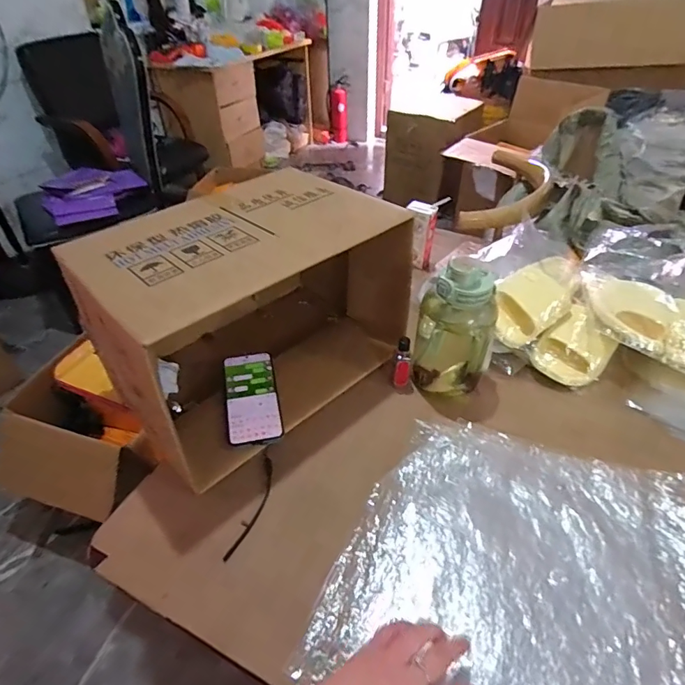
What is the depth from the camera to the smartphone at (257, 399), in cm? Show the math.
Edge pixels: (247, 354), (257, 444)
Real size across the view ≈ 13.5 cm
Size in the image = √((257 − 247)² + (444 − 354)²) = 91 px
Focal length ≈ 450 px
Depth = focal length × real size ÷ size in the image = 450 × 13.5 ÷ 91 = 66.8 cm
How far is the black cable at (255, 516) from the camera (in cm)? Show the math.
Edge pixels: (268, 452), (225, 563)
Real size across the view ≈ 15.0 cm
Size in the image = √((268 − 225)² + (563 − 452)²) = 119 px
Depth = focal length × real size ÷ size in the image = 450 × 15.0 ÷ 119 = 56.7 cm
